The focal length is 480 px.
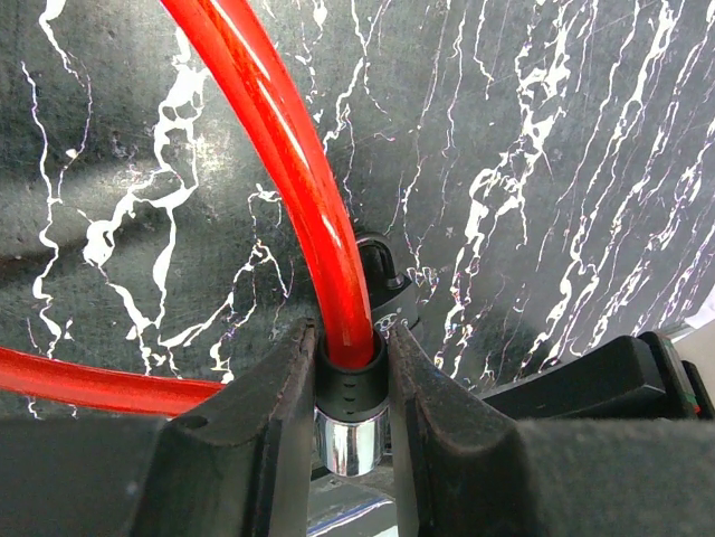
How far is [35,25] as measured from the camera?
154 mm

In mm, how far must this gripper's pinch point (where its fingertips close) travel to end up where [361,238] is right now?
112

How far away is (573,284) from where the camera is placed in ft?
1.44

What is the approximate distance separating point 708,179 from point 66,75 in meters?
0.56

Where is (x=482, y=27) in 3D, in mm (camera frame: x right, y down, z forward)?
(64, -123, 246)

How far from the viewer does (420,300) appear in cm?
32.8

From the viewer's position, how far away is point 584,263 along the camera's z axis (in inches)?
16.88

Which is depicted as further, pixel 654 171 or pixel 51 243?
pixel 654 171

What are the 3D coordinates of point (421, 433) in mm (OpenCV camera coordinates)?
(10, 25, 72)

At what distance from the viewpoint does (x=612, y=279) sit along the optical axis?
18.72 inches

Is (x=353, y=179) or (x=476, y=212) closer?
(x=353, y=179)

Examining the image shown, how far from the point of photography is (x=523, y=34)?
0.26 metres

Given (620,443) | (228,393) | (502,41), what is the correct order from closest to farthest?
(620,443) → (228,393) → (502,41)

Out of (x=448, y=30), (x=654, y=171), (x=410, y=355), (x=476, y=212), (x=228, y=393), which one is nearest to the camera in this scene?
(x=228, y=393)

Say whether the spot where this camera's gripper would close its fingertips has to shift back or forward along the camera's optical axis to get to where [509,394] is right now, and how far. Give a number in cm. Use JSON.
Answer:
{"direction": "forward", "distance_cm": 3.5}

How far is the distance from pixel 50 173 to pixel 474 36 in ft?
0.67

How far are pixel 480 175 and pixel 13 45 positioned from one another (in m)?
0.24

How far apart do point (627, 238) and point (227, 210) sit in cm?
38.8

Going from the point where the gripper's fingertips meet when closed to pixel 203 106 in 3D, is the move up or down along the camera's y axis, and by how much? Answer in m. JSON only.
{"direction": "up", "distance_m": 0.084}

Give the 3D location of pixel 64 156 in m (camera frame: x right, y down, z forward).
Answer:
(-0.107, -0.041, 0.176)

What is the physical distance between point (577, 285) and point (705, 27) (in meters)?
0.22

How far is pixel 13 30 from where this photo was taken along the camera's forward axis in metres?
0.15

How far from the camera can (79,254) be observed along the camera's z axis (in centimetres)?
19.6

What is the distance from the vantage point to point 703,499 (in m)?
0.03

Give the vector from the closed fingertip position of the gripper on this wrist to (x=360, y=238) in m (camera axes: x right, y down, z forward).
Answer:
(0.003, -0.035, 0.107)

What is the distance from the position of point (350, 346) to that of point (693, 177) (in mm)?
485

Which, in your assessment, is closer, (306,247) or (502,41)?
(306,247)
